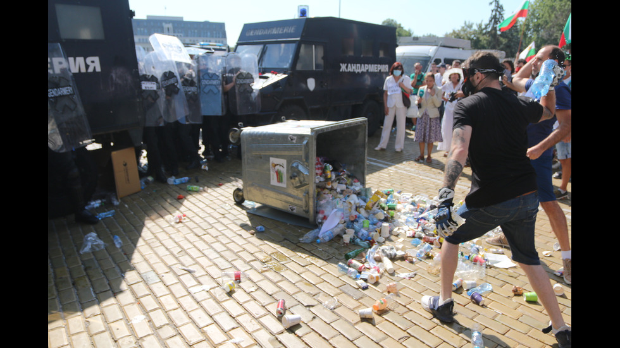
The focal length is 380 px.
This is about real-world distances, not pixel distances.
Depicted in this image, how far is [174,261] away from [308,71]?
18.9 feet

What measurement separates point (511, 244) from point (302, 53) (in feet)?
22.2

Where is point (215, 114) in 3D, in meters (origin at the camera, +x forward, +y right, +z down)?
(7.37, -1.84, -1.16)

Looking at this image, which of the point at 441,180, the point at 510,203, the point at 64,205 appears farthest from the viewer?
the point at 441,180

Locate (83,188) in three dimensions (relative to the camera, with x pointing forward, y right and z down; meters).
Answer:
(5.34, -3.19, 0.21)

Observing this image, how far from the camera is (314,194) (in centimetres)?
452

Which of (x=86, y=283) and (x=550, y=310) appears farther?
(x=86, y=283)

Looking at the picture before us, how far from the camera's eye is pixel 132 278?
3705mm

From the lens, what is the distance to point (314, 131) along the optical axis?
4.34 meters

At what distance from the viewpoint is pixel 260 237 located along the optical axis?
15.0 feet

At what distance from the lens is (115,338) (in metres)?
2.88

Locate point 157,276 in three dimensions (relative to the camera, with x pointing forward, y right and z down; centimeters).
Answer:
(374, -151, 101)

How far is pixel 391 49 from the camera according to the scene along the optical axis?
1094 cm

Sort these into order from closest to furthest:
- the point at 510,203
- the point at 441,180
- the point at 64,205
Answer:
the point at 510,203, the point at 64,205, the point at 441,180

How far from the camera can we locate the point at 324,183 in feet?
16.2

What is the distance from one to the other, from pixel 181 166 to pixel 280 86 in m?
2.65

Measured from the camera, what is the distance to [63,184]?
16.3 feet

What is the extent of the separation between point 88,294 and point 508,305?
3751mm

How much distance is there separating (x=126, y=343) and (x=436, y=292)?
2625 millimetres

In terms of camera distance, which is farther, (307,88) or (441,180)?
(307,88)

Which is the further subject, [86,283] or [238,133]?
[238,133]

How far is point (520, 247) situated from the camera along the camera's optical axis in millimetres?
2674

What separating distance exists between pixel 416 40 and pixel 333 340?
1716 cm
